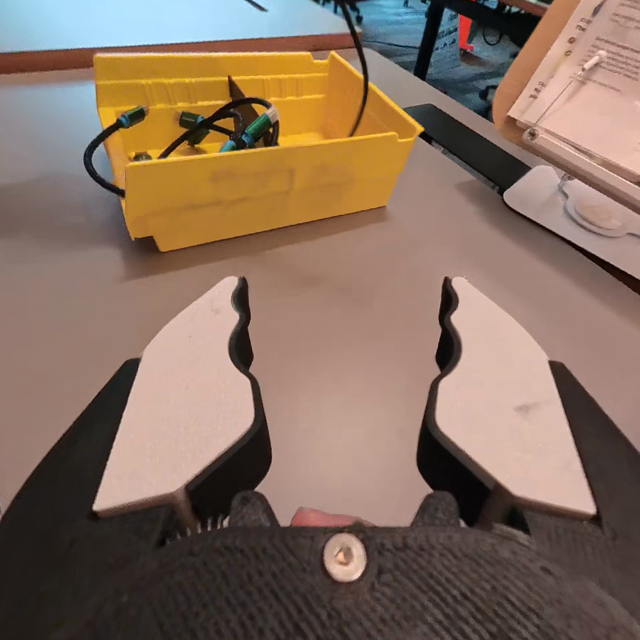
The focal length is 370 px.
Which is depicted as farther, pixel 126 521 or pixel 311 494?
pixel 311 494

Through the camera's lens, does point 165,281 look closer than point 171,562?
No

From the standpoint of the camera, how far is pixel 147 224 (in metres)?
0.329

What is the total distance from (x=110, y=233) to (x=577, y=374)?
1.534 feet

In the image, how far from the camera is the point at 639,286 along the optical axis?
409 millimetres

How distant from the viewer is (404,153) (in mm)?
379

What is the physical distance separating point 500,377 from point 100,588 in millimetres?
80

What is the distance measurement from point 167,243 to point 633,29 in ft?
1.631

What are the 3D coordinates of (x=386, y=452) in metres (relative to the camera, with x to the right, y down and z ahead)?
(0.050, 0.096, 0.271)

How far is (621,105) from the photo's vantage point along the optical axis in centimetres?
33.5

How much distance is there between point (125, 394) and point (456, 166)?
56.5cm

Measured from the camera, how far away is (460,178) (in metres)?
0.506

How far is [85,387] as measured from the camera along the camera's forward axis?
0.922ft

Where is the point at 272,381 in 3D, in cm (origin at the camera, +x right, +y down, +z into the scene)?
(-3.6, 4.7, 29.6)

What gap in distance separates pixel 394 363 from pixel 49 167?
1.433 feet

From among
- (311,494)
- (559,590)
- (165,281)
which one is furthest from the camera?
(165,281)

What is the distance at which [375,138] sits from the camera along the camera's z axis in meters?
0.344

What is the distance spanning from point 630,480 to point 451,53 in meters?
3.057

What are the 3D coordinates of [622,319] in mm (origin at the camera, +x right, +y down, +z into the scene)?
(326, -2, 372)

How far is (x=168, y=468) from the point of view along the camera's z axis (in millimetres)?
68

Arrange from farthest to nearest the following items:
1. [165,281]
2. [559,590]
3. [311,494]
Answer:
[165,281] → [311,494] → [559,590]

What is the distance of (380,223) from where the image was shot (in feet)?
1.401
